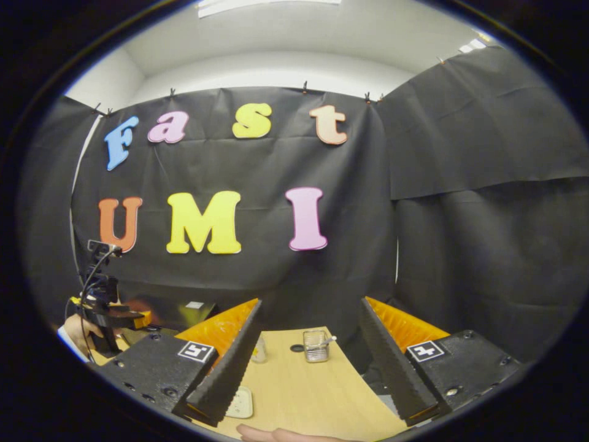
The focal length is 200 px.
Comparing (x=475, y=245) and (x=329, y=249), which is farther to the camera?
(x=329, y=249)

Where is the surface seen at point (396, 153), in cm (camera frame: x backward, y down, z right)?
(-86.4, -39.9, 51.9)

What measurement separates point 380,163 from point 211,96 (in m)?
1.03

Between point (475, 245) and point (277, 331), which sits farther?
point (277, 331)

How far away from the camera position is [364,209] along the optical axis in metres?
0.90

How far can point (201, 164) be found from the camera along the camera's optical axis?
808 mm

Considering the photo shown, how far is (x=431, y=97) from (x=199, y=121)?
1.15 m

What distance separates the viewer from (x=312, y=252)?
851 millimetres

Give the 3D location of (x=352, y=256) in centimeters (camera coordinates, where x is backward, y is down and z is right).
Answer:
(-87.9, 19.0, 27.0)

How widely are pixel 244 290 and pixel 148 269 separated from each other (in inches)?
18.70

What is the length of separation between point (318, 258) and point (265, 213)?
0.32m

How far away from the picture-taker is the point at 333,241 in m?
0.87

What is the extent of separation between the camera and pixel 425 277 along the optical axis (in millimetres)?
682

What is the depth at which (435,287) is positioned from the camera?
62.2 cm

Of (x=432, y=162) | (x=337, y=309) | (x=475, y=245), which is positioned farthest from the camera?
(x=337, y=309)

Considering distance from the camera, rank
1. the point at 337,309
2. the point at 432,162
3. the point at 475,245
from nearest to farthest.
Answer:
the point at 475,245 → the point at 432,162 → the point at 337,309

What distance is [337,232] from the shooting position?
88.1 cm

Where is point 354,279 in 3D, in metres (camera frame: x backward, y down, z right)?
(-0.866, 0.316, 0.281)

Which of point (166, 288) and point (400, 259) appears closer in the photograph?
point (166, 288)

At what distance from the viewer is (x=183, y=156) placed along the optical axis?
78.9 cm

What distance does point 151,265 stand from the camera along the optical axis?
0.70 metres

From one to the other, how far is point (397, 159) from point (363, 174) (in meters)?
0.21

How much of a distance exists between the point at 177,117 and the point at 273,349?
1.31m
